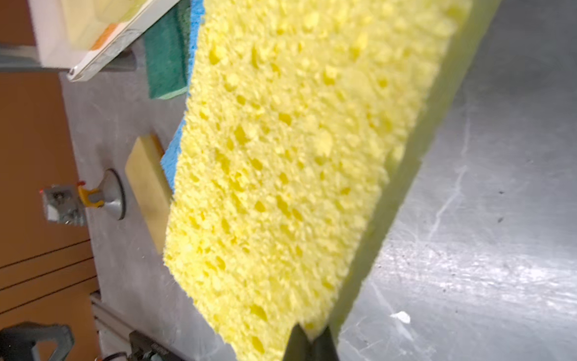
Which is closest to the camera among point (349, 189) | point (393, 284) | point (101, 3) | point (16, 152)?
point (349, 189)

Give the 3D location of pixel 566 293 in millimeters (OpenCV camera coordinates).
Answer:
(130, 49, 149)

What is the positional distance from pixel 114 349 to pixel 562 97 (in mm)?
773

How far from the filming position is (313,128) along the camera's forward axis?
0.080 metres

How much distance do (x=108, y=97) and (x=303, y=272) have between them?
494 mm

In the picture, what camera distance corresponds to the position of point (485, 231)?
0.551 ft

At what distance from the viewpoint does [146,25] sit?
10.41 inches

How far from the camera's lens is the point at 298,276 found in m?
0.090

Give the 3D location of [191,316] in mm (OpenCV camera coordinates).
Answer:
(-115, 152, 423)

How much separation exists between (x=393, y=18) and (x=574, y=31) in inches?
4.77

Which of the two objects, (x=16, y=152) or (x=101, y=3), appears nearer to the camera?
(x=101, y=3)

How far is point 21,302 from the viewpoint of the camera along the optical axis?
0.660m

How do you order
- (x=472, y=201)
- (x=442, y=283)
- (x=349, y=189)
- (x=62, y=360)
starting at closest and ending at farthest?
(x=349, y=189), (x=472, y=201), (x=442, y=283), (x=62, y=360)

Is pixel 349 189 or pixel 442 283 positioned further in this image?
pixel 442 283

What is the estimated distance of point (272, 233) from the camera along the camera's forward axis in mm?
94

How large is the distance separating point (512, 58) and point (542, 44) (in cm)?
1.2

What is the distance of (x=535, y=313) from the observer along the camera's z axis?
0.526ft

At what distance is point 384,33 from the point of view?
65mm

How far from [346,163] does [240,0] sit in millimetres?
54

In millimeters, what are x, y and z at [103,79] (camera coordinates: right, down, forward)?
(-264, -139, 485)

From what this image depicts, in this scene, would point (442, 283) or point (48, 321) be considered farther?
point (48, 321)

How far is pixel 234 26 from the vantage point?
0.093 metres
